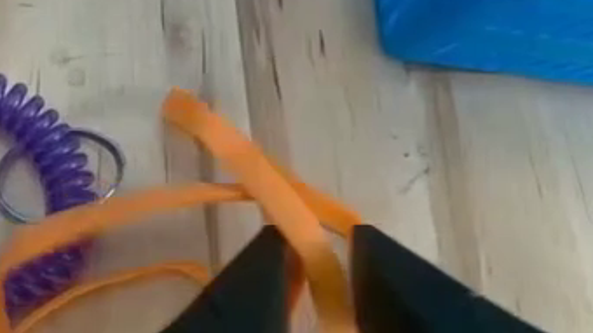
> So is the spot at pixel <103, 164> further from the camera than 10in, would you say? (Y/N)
N
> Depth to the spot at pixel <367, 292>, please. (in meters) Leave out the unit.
0.091
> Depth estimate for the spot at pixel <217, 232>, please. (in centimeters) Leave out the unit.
12.0
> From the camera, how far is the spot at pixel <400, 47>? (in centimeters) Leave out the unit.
14.1
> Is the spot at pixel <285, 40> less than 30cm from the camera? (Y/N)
Y
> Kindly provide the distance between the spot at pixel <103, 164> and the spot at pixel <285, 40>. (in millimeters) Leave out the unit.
54
